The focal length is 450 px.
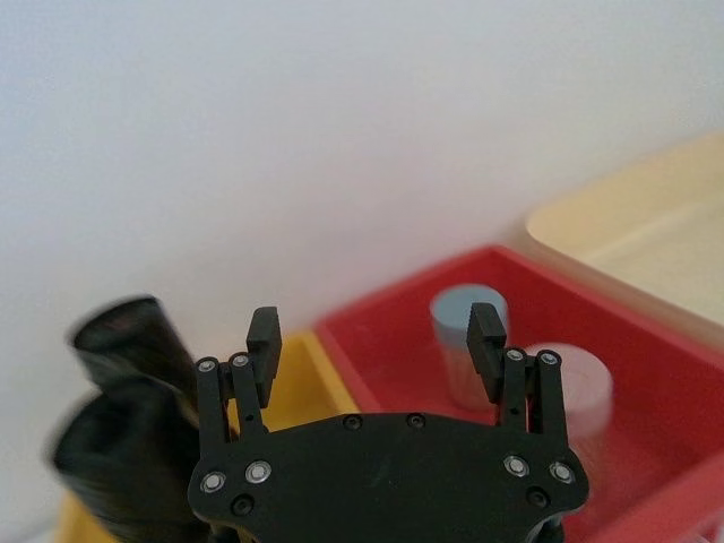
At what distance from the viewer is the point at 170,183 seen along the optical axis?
0.282 m

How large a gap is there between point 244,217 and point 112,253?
0.282 ft

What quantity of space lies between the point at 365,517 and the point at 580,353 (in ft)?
0.600

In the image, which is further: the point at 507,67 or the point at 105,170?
the point at 507,67

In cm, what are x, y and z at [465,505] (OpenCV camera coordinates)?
(2.2, 4.9, 9.3)

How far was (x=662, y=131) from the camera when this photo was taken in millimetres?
480

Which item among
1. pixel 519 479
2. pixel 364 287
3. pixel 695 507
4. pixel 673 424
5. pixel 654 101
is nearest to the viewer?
pixel 519 479

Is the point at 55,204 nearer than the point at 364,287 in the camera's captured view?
Yes

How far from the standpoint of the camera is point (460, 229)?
1.326 ft

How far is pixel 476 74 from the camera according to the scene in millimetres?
367

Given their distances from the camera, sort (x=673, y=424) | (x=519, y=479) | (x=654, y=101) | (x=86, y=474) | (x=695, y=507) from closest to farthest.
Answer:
(x=519, y=479), (x=86, y=474), (x=695, y=507), (x=673, y=424), (x=654, y=101)

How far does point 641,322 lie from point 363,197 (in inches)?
8.12

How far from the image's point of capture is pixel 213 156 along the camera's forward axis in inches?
11.41

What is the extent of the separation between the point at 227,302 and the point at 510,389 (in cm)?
22.8

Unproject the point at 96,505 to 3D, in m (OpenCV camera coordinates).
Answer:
(-0.093, 0.082, 0.155)

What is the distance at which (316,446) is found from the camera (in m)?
0.109

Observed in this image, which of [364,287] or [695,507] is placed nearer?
[695,507]

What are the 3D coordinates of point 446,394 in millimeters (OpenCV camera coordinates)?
(65, 92, 339)

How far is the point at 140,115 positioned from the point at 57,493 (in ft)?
0.907

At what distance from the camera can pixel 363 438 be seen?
0.363 ft

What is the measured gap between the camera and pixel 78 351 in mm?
220

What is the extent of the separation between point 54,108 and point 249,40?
120 mm

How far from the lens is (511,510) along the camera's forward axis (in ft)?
0.302
